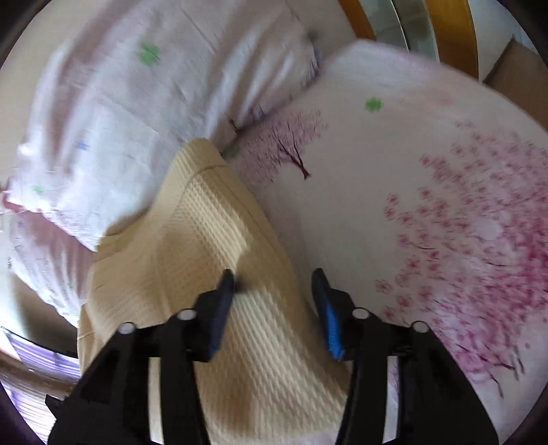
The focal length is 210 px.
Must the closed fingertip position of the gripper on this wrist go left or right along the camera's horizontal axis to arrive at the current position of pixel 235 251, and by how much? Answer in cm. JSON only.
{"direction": "left", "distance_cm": 2.5}

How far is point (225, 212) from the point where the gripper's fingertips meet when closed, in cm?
5.9

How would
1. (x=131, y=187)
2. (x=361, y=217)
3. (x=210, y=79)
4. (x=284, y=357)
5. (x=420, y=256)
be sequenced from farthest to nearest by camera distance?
(x=131, y=187), (x=210, y=79), (x=361, y=217), (x=420, y=256), (x=284, y=357)

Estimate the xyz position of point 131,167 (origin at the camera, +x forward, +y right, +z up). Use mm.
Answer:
(206, -169, 71)

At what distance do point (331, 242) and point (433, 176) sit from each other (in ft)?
0.331

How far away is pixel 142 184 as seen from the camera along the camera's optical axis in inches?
9.01

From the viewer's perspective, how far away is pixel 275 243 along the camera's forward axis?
13.2 centimetres

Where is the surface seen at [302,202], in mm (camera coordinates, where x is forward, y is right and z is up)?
(188, 25, 22)

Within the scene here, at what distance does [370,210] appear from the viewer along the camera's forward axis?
0.494ft

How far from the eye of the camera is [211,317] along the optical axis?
0.261 feet

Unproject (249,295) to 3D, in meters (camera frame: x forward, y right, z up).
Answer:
(0.115, -0.014, -0.039)

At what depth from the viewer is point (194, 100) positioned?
18.5 centimetres

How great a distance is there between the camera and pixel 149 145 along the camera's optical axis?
196 mm

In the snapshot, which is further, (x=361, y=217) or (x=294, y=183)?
(x=294, y=183)

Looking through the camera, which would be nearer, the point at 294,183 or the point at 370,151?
the point at 370,151

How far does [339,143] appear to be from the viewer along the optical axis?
191mm

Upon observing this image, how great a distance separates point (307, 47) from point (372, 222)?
258 millimetres

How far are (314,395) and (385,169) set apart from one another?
168 millimetres

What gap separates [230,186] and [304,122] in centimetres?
13.8

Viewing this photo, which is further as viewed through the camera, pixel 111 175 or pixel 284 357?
pixel 111 175

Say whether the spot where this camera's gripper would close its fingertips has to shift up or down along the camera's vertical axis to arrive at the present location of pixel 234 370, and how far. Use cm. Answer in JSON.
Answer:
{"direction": "down", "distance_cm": 4.4}

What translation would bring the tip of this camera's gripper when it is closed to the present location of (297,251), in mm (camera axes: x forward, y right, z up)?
(42, 18, 17)

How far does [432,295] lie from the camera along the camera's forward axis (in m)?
0.103

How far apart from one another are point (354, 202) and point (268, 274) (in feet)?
0.303

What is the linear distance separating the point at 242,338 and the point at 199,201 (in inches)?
4.14

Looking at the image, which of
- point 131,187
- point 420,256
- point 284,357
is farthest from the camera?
point 131,187

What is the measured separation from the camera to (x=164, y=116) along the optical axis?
18.0cm
